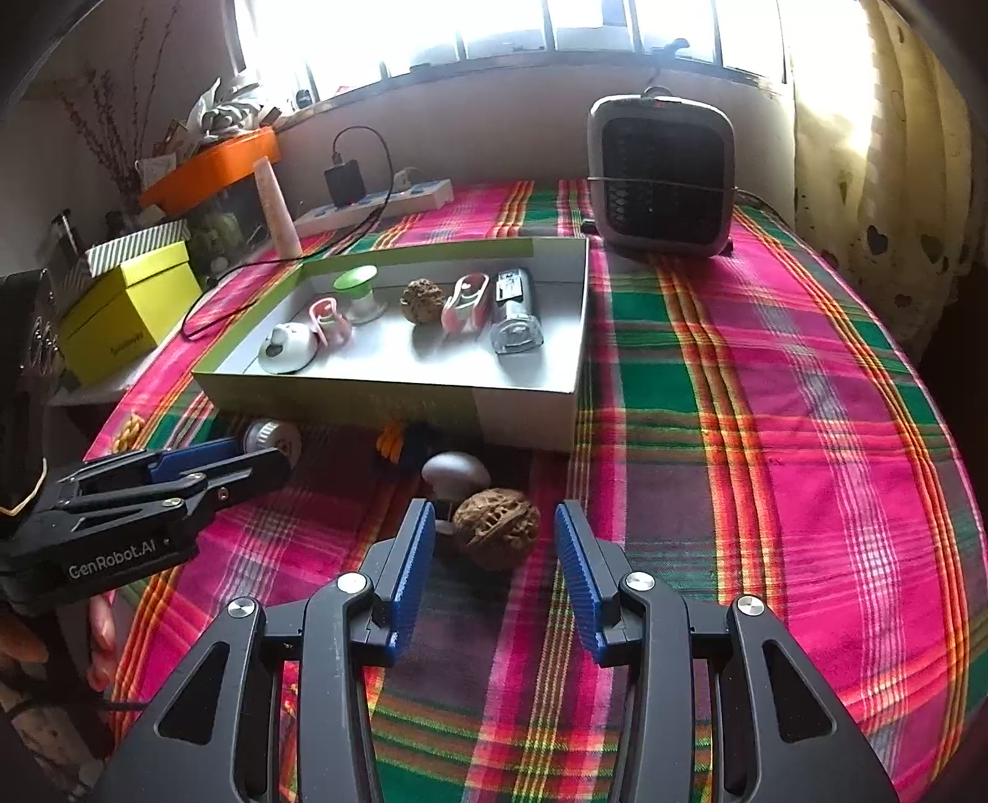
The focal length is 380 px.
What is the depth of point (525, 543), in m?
0.119
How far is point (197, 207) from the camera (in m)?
0.421
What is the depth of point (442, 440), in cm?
16.4
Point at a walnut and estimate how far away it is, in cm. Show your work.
Position in the image: (495, 522)
Edge pixels: (456, 529), (538, 529)
Apparent span = 538 - 456 = 82 px
Physical span: about 2.7 cm
Distance = focal length * physical span / apparent span = 380 * 2.7 / 82 = 12.5 cm
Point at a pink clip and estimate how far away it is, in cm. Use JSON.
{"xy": [331, 327], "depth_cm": 24.0}
